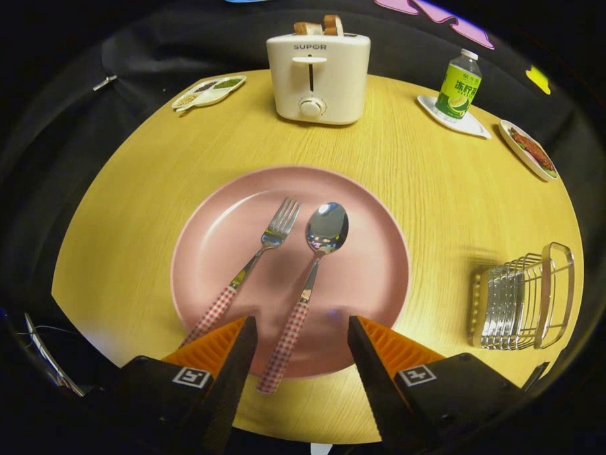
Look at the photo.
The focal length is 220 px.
Distance from the point at 277,79 to the yellow wooden table at 141,190?
Answer: 9.8 inches.
Need depth of the point at 277,79 from the camera.
Answer: 8.3 inches.
how far apart the spoon at 312,270 and the pink plate at 369,256
Answer: 2.0 inches.
Please report the distance between the lens and the yellow wooden table at 141,190.
Answer: 9.5 inches.
Please tell me the depth of the point at 140,129 as seen from the camera.
Answer: 13.7 inches.
Can you tell how far the white toaster at 318,79 is from the camera?
Answer: 7.6 inches.
Let me know the depth of the spoon at 312,270.
Answer: 6.8 inches.
How far away does the pink plate at 369,256 sit from the point where this was shot?
Answer: 7.1 inches.
